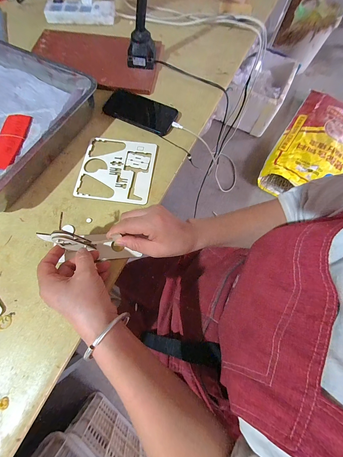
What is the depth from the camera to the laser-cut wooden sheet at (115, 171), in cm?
39.9
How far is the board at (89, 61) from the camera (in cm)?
50.4
